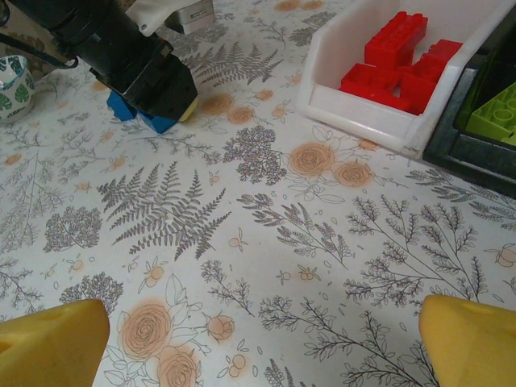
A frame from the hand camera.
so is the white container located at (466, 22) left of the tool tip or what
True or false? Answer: False
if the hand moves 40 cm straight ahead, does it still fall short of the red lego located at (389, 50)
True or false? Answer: False
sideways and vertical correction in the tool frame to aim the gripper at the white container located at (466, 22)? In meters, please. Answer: 0.196 m right and 0.094 m up
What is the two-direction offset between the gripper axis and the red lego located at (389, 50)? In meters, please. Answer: 0.120 m right and 0.069 m up
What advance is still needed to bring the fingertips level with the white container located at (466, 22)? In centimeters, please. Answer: 26.5 cm
